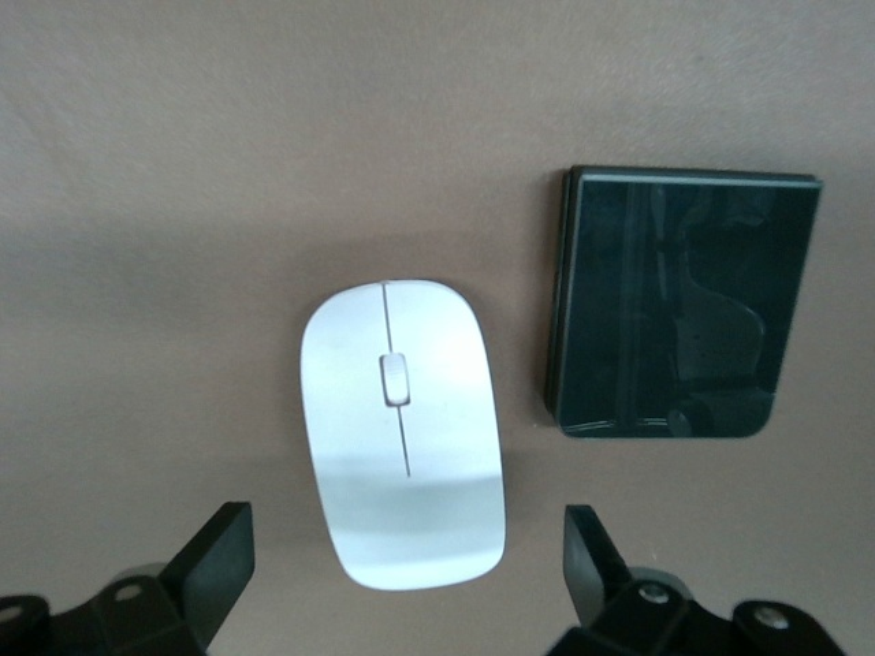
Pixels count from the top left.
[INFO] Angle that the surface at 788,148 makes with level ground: 0°
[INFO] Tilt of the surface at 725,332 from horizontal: 0°
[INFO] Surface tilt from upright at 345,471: 88°
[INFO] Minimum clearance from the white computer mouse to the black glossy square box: 19 mm
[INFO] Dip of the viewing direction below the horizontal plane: 74°
